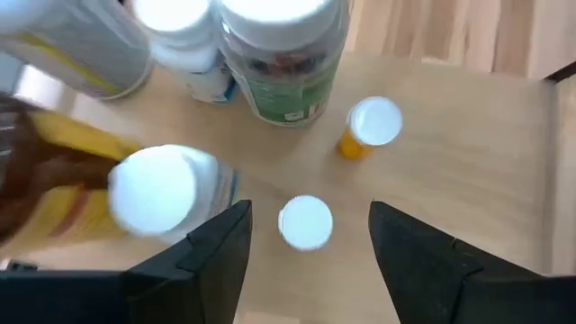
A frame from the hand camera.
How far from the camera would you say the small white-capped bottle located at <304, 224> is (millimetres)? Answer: Depth: 144 millimetres.
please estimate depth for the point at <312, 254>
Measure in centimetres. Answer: Maybe 20.0 centimetres.
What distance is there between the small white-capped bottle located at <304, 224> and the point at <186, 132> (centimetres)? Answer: approx 12.3 centimetres
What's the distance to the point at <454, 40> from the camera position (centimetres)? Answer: 22.4 centimetres, roughly.
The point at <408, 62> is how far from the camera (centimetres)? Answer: I'd say 22.0 centimetres.
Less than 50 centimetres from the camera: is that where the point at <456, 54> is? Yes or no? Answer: yes
